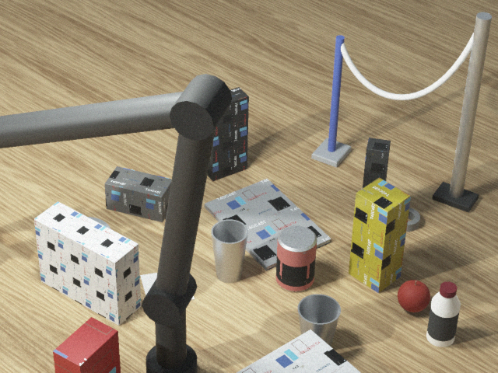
lens-to-spot at (1, 53) distance ... 3.05 metres
lens-to-can near (296, 258) distance ... 2.36 metres
lens-to-cup near (319, 315) distance ... 2.32 metres
lens-to-spot at (120, 95) distance ... 2.92 metres
lens-to-spot at (380, 160) distance ... 2.46 metres
lens-to-box near (138, 193) distance ... 2.55 metres
